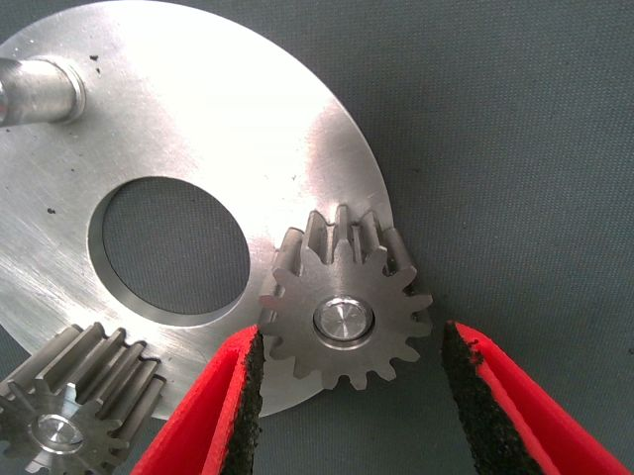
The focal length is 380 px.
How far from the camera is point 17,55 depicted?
3.71 inches

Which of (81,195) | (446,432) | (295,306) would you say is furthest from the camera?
(446,432)

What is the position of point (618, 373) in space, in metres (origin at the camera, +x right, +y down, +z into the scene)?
(0.104, 0.045, 0.131)

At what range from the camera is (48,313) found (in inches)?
4.95

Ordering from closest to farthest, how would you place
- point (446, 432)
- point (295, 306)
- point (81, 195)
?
point (295, 306)
point (81, 195)
point (446, 432)

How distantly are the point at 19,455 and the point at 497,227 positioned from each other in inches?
6.10

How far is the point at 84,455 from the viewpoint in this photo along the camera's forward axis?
11.0cm

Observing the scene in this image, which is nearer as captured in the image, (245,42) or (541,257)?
(245,42)

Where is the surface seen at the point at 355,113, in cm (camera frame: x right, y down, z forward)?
(0.9, -3.5, 10.3)

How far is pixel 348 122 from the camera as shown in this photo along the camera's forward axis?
0.099m

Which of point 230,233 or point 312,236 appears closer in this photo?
point 312,236

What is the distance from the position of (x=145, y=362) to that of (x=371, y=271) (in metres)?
0.087

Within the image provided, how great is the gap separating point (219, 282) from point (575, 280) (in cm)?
11.3

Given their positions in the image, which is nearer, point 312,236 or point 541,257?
point 312,236

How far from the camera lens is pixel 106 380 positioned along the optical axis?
0.111 meters

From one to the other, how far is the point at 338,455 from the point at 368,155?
0.395 ft

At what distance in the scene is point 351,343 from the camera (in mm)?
94

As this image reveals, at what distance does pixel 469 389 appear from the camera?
8.1 centimetres

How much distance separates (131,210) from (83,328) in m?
0.046

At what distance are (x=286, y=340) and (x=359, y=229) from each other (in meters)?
0.034

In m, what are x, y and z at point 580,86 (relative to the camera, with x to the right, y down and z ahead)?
(0.068, -0.041, 0.098)

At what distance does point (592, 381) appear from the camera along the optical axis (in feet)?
0.437

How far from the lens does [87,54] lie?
9.3 centimetres
